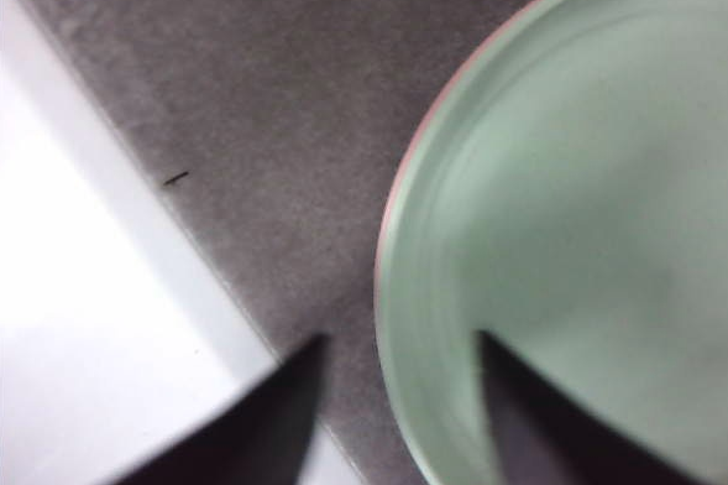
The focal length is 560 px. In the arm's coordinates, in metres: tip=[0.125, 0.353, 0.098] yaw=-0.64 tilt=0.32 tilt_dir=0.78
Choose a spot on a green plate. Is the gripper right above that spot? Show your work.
Green plate: pixel (613, 207)
Going straight down, the gripper lands at: (394, 302)
Gap right in the picture ≈ 0.078 m
Gap up in the picture ≈ 0.029 m
Picture right, in the arm's axes = (cos(yaw), sin(yaw)) = (cos(-0.64), sin(-0.64)) = (0.802, -0.597)
Picture up, in the arm's axes = (-sin(yaw), cos(yaw)) = (0.597, 0.802)
Move = gap right × picture right + gap up × picture up = 0.078 × (0.802, -0.597) + 0.029 × (0.597, 0.802) = (0.080, -0.023) m
Goal = tip + move = (0.125, 0.353) + (0.080, -0.023) = (0.205, 0.330) m
Distance to move = √(0.080² + (-0.023)²) = 0.083 m
Lined up (within 0.02 m)? 0.083 ≥ 0.02, so no
